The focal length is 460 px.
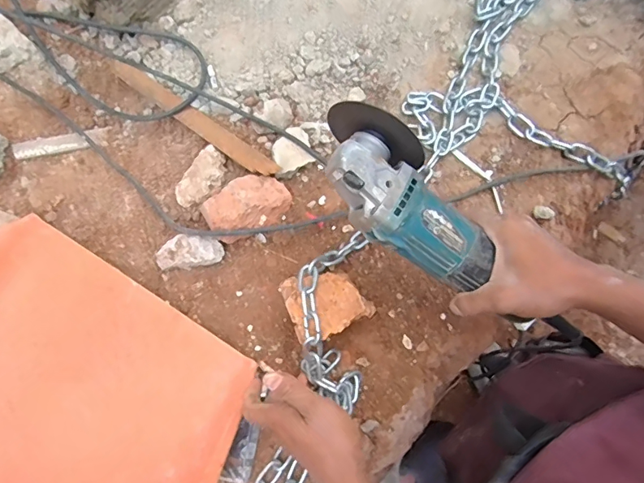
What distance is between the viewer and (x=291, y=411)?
438 mm

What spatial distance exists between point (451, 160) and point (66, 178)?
543 mm

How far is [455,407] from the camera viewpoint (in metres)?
1.25

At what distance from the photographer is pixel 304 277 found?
533mm

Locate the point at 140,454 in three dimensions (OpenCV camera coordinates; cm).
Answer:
(-21.5, 25.2, 53.3)

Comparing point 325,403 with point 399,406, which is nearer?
point 325,403

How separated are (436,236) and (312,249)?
8.86 inches

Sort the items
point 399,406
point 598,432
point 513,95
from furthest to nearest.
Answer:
point 513,95, point 399,406, point 598,432

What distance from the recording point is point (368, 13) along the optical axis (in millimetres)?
665

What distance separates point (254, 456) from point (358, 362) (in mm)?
167

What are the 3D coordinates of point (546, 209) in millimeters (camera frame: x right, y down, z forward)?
(285, -40, 589)

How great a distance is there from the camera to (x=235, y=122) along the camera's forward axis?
0.63 metres

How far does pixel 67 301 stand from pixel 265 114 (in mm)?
357

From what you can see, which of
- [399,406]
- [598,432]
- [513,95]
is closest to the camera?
[598,432]

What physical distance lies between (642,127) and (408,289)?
15.91 inches

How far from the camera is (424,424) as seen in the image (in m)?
0.61

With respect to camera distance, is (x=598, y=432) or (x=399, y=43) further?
(x=399, y=43)

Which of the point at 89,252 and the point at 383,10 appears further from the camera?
the point at 383,10

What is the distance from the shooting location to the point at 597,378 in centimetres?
47.6

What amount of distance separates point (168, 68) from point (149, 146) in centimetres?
12.3

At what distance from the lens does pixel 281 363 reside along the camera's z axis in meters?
0.57

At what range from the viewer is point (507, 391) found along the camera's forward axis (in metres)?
0.57

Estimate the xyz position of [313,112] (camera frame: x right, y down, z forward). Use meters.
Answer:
(-0.013, -0.183, 0.647)
